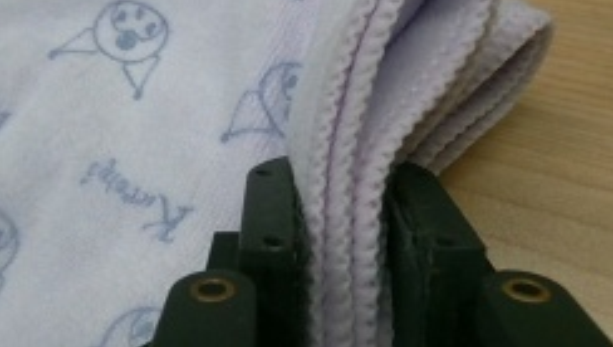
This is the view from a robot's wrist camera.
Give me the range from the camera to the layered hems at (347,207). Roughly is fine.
0.08 m
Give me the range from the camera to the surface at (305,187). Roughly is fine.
0.08 m
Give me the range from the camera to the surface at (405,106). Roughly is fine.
0.09 m
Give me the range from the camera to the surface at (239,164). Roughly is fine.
0.11 m
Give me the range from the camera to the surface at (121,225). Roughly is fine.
0.11 m
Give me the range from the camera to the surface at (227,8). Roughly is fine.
0.12 m
